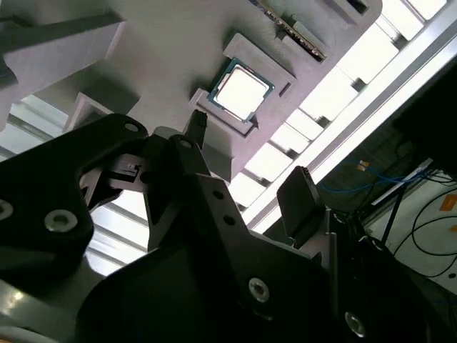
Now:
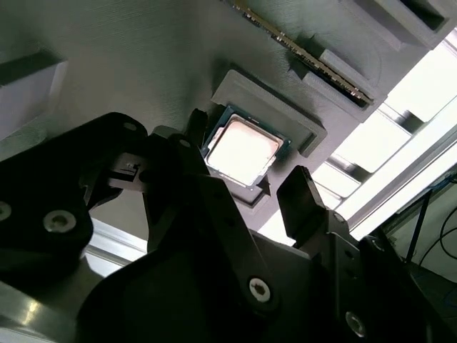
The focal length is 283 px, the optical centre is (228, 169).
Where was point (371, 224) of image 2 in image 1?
[331, 163]
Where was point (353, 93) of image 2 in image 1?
[313, 51]
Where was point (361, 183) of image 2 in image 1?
[324, 128]
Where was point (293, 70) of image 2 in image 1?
[278, 37]
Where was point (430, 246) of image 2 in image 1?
[402, 239]
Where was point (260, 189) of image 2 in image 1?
[252, 124]
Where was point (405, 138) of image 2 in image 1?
[354, 95]
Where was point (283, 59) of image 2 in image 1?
[272, 29]
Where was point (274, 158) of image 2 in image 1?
[262, 99]
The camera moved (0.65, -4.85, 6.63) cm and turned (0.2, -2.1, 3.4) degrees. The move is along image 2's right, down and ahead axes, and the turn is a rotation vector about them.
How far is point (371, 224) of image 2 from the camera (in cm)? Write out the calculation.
Same point in image 1: (331, 163)
Lens distortion: small
Without the rotation = (331, 163) rotated by (-0.2, 2.1, -3.4) degrees = (342, 157)
Parallax in y = 157 - 224 = -67 px
Pixels from centre = 157 - 169 = -12 px
Depth = (focal length * move down - pixels from centre * move ahead) / parallax = (283 * (-4.85) - (-12) * 6.63) / (-67) = (-1372.55 - (-79.56)) / (-67) = -1292.99 / (-67) = 19.3 cm
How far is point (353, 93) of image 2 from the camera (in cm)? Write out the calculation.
Same point in image 1: (313, 51)
Lens distortion: small
Without the rotation = (313, 51) rotated by (-0.2, 2.1, -3.4) degrees = (317, 46)
Parallax in y = 46 - 93 = -47 px
Pixels from centre = 46 - 169 = -123 px
Depth = (focal length * move down - pixels from centre * move ahead) / parallax = (283 * (-4.85) - (-123) * 6.63) / (-47) = (-1372.55 - (-815.49)) / (-47) = -557.06 / (-47) = 11.9 cm
